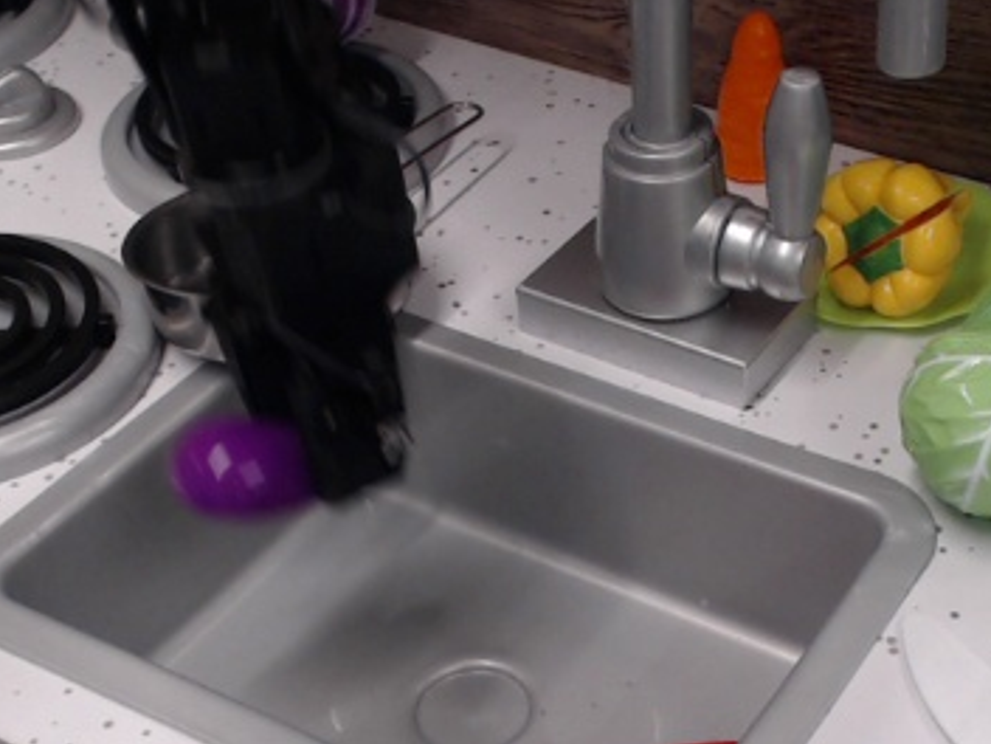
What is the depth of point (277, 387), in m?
0.530
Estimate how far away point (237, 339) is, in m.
0.510
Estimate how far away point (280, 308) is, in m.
0.474
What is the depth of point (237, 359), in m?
0.514
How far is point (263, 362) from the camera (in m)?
0.521
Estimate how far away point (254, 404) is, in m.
0.528
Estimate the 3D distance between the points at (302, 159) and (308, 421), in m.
0.076
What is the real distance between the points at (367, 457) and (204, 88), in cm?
12.1
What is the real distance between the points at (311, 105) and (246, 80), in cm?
2.2
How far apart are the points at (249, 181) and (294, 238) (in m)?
0.023
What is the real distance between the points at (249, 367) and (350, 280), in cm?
5.5
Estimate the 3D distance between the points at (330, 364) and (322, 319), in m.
0.013
